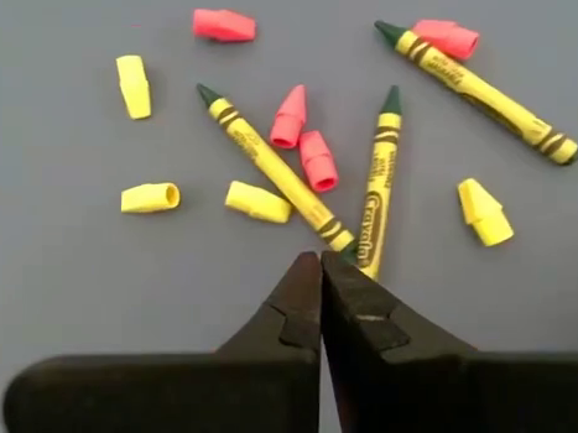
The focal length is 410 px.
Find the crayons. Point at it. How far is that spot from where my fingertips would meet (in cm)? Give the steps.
Where the fingertips would meet: pixel (319, 279), depth ≈ 10.9 cm
Crayons: pixel (282, 173), depth ≈ 15.5 cm
Ahead = object depth - fingertip depth = 15.5 - 10.9 = 4.6 cm
Right of the fingertips ≈ -1.0 cm
Down from the fingertips ≈ -3.3 cm
Straight-line distance = √(ahead² + right² + down²) = √(4.6² + (-1.0)² + (-3.3)²) = 5.7 cm
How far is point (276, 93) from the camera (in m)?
0.17
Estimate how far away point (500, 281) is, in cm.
14.8
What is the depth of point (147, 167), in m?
0.17
